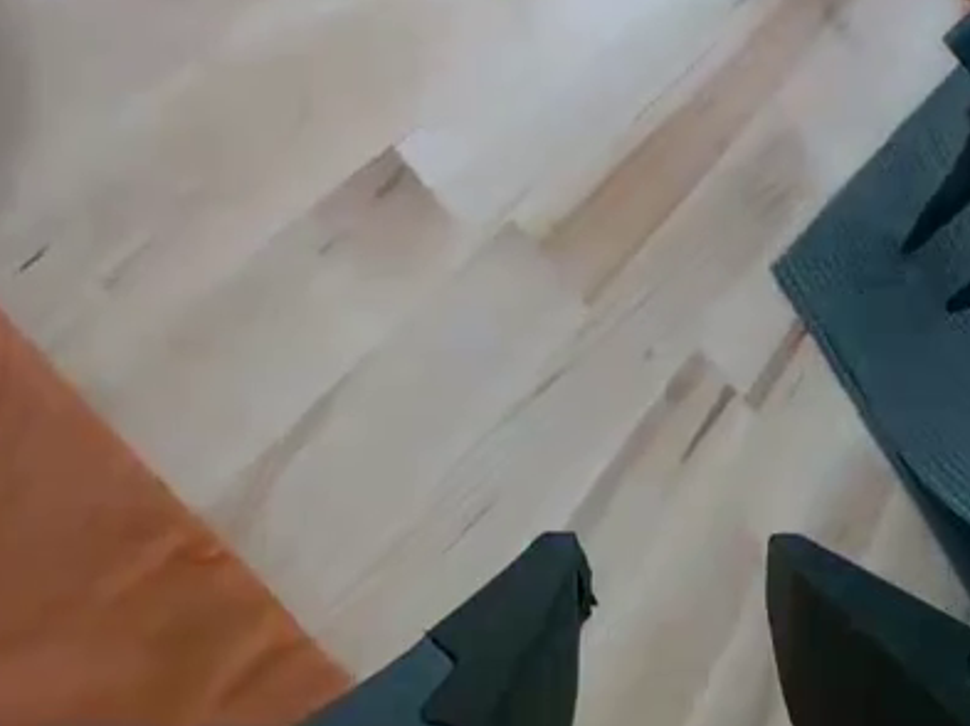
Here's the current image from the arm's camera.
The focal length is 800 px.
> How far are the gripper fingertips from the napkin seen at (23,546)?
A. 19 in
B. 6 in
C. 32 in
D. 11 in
B. 6 in
